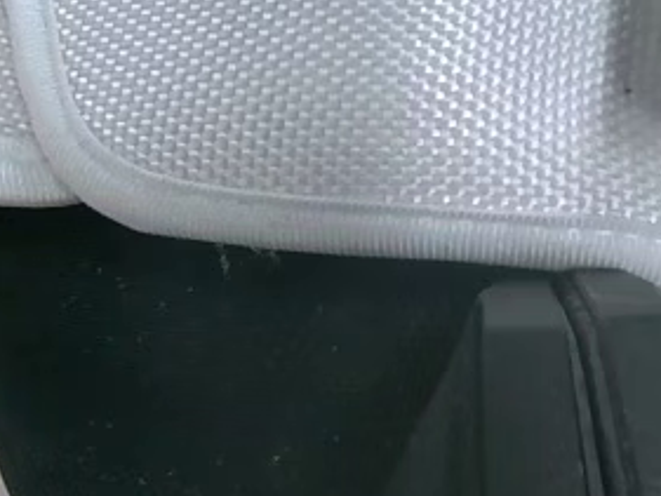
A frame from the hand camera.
range to the surface at x=196, y=64 ... 0.101 m
depth of the black sole located at x=170, y=445 ... 0.108 m
lens-to-surface at x=314, y=370 distance ... 0.107 m
Euclidean the black sole located at x=170, y=445–the surface at x=544, y=137 ... 0.054 m
